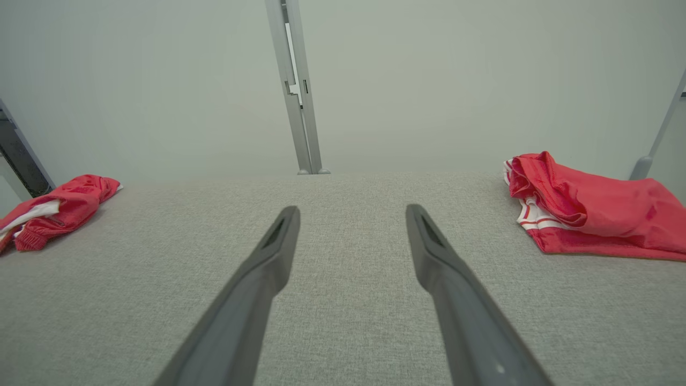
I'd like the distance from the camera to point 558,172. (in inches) Approximately 13.2 inches.
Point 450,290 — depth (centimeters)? Approximately 7.1 centimeters.
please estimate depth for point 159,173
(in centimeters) Approximately 89.7 centimeters.
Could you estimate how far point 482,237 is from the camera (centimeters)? Approximately 29.2 centimeters.
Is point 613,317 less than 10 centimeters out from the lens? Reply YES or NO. NO.
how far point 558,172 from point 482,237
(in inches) Approximately 5.8 inches.
